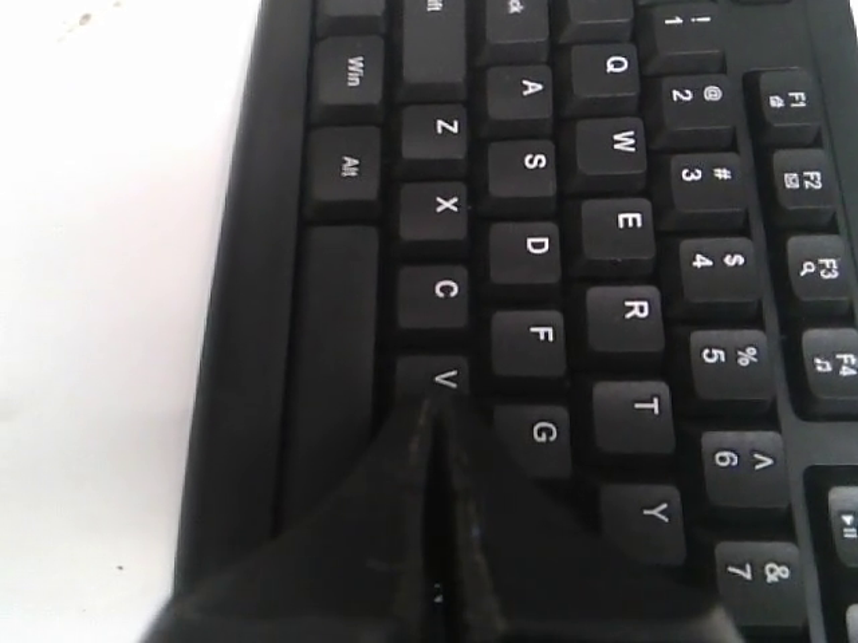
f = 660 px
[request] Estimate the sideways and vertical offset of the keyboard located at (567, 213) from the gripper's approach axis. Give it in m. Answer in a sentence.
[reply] In the gripper's frame, pointing the fingers straight at the keyboard located at (567, 213) calls for a shift of 0.028 m to the right and 0.041 m up.
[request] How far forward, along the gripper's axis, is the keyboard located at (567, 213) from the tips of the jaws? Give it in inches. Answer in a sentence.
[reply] The fingertips would draw level with the keyboard located at (567, 213) after a forward move of 1.4 in.
